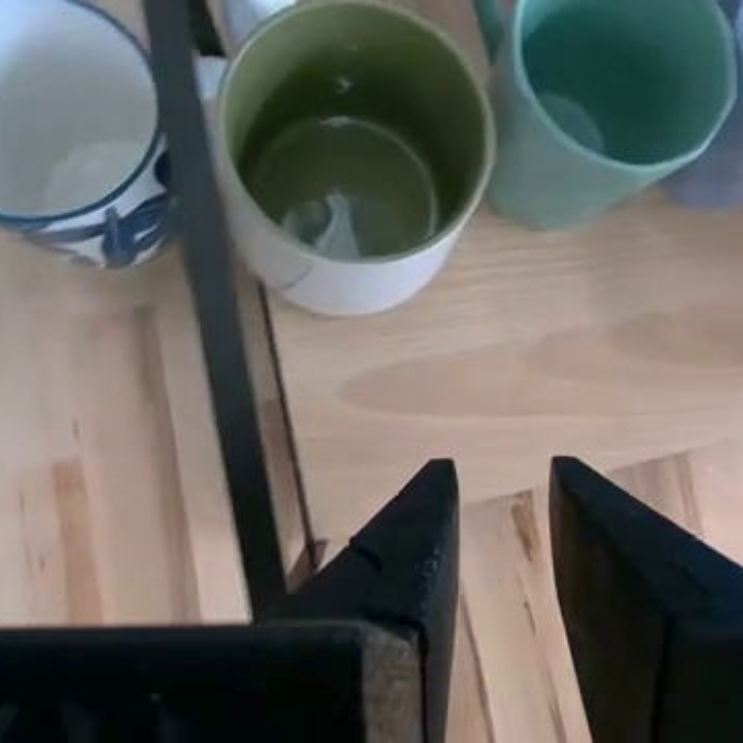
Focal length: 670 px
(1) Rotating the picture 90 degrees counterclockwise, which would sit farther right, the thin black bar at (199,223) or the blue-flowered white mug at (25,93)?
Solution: the thin black bar
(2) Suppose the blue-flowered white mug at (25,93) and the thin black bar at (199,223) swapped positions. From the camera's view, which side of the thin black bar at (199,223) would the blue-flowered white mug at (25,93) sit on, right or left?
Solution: right
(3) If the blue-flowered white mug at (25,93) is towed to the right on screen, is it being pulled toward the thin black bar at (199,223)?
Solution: yes
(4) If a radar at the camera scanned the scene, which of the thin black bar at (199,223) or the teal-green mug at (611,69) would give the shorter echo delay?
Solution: the thin black bar
